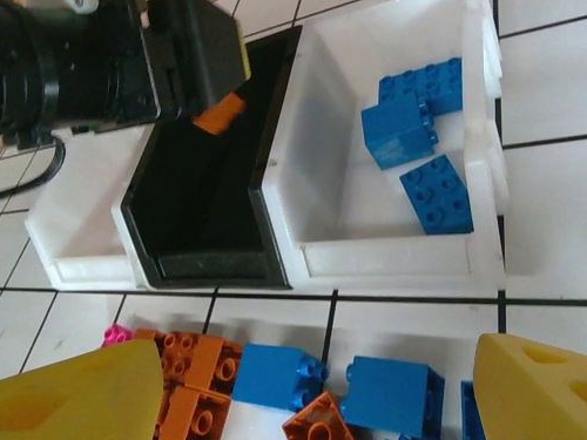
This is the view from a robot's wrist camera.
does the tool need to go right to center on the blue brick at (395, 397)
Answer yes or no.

yes

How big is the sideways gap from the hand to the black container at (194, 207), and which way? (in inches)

About 3.6 in to the left, I think.

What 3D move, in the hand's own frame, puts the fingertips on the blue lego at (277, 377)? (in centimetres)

Using the gripper's own axes, the move from the fingertips to the blue lego at (277, 377) is 1.7 cm to the left, 13.0 cm down and 11.1 cm forward.

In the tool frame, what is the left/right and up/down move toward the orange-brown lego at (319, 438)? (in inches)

Move the gripper 0.2 in to the right and 5.8 in down.

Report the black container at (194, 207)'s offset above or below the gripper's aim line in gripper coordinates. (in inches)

For the arm to point straight at the black container at (194, 207), its up/down shift in the gripper's frame is 4.1 in down.

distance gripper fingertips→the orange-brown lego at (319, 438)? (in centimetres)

My estimate: 17.0 cm.

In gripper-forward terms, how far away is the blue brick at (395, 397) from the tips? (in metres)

Close to 0.082 m.

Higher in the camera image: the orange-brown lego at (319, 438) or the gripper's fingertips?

In the camera image, the gripper's fingertips appear higher than the orange-brown lego at (319, 438).

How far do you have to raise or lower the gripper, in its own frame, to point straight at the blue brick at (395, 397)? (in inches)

In the gripper's own frame, the vertical correction needed to align with the blue brick at (395, 397) is 4.3 in down.

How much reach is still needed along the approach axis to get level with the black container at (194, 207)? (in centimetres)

Something like 25.9 cm.

